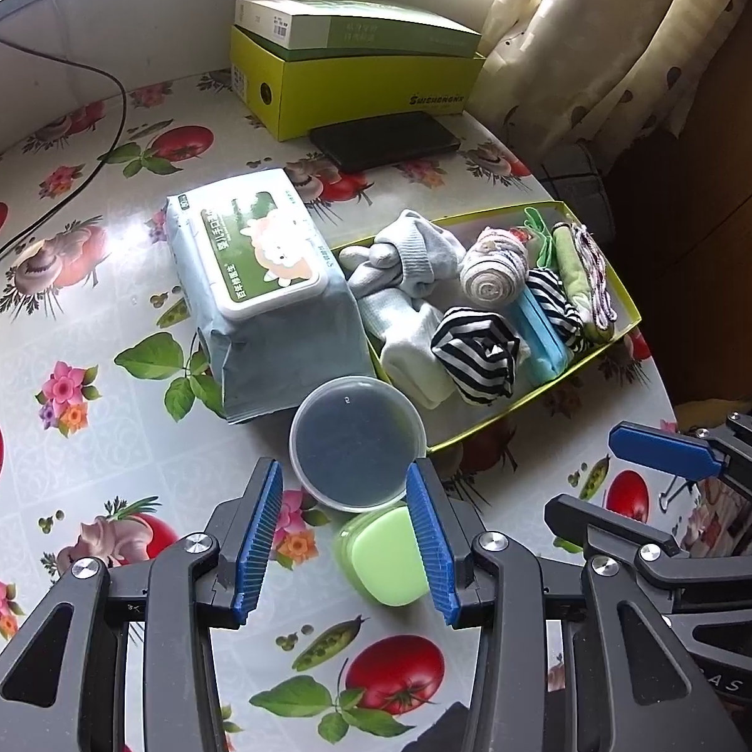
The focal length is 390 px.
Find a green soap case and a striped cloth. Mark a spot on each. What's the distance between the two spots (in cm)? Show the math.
Green soap case: pixel (376, 551), depth ≈ 17.3 cm
Striped cloth: pixel (474, 344), depth ≈ 22.0 cm
Gap in the image plane ≈ 12.1 cm
Depth gap = 22.0 − 17.3 = 4.7 cm
Distance = √(gap in the image plane² + depth gap²) = √(12.1² + 4.7²) = 13.0 cm
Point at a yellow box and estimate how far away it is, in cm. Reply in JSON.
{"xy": [296, 96], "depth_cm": 30.2}
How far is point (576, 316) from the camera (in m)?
0.27
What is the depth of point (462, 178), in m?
0.37
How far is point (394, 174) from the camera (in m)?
0.35
